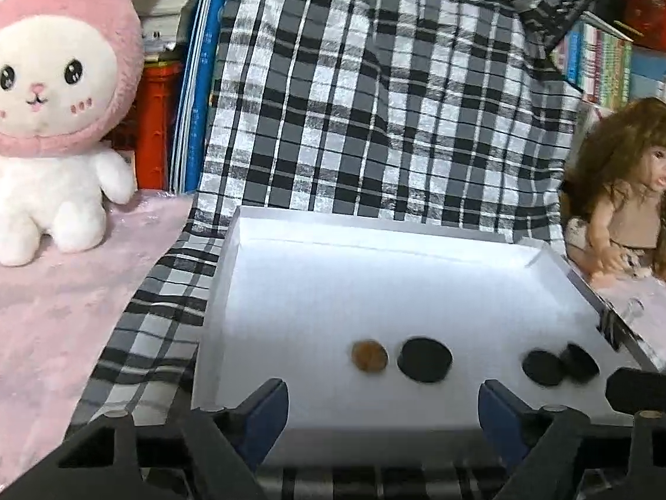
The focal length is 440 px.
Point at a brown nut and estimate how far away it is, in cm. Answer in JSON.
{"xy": [369, 357], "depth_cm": 26.4}
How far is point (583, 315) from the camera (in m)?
0.361
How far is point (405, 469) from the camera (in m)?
0.212
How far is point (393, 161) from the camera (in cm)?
42.6
